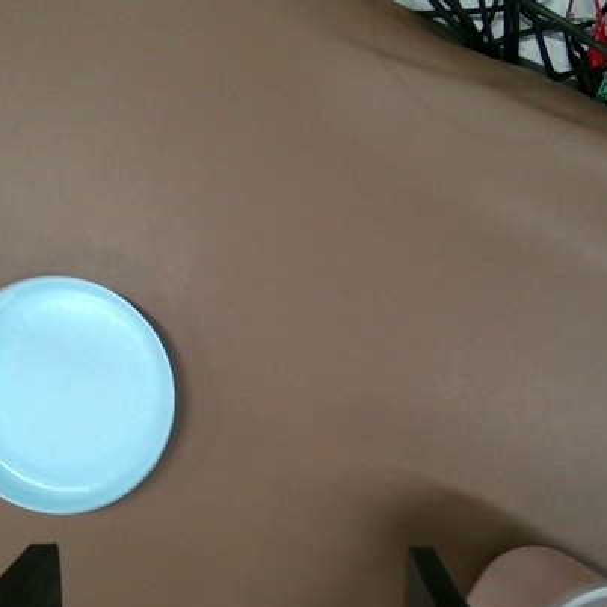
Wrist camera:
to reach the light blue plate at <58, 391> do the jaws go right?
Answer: No
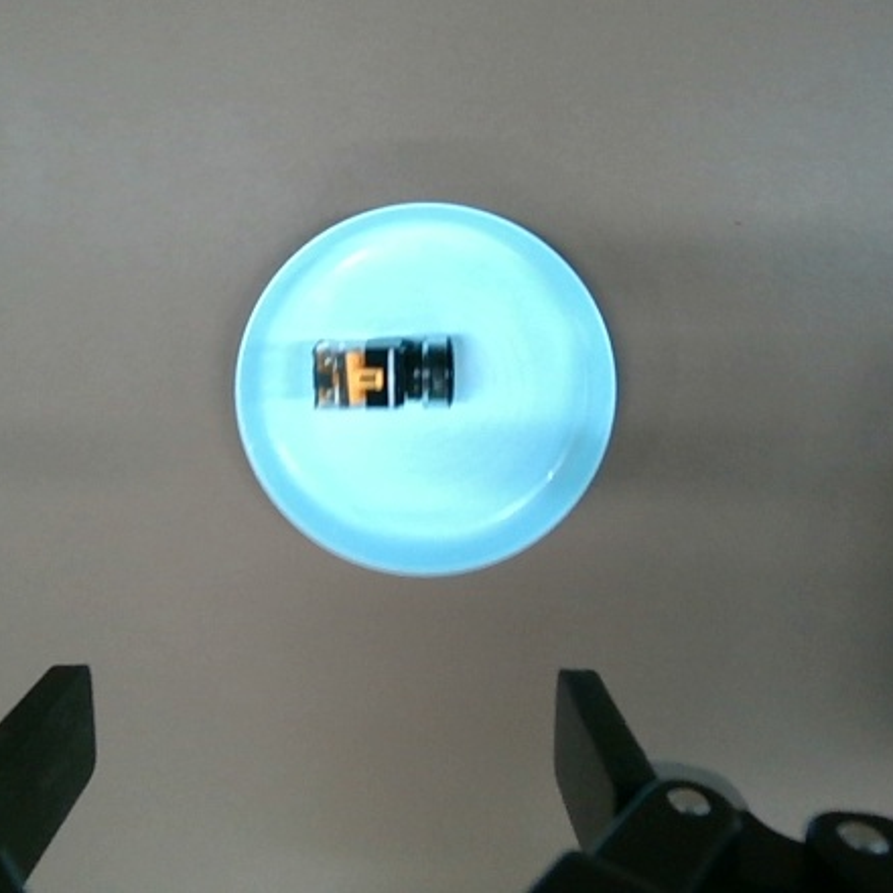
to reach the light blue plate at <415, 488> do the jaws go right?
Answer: Yes
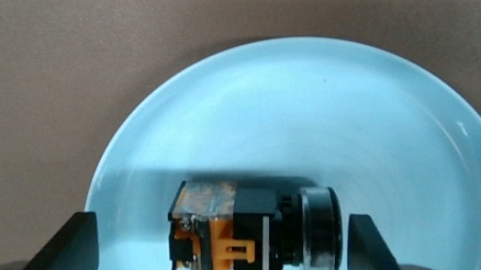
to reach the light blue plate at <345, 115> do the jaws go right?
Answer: Yes
